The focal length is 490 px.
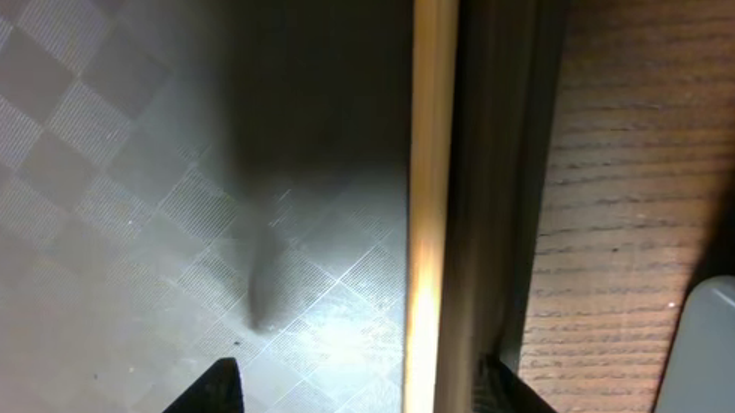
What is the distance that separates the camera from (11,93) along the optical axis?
88 mm

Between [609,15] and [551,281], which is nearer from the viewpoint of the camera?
[609,15]

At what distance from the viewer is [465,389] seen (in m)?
0.114

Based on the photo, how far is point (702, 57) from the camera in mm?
86

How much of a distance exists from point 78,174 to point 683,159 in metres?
0.117

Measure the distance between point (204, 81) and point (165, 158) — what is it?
1.7 centimetres

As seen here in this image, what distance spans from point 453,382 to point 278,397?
4.2 cm

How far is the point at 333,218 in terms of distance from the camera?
0.318 ft

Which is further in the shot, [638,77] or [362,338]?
[362,338]

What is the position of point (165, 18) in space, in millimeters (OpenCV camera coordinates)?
(-34, -32, 83)

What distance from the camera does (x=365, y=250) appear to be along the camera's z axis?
0.100m

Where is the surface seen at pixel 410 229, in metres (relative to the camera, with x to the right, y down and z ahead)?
(0.008, 0.005, 0.097)

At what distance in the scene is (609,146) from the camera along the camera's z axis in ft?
0.304

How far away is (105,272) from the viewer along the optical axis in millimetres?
102

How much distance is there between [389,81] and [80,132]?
58 millimetres

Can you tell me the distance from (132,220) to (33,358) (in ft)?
0.156

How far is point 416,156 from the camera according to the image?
9.0 cm

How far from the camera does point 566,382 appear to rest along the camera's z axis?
0.379ft

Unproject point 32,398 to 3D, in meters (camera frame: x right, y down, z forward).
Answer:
(-0.083, 0.047, 0.117)

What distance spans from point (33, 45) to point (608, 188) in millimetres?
109
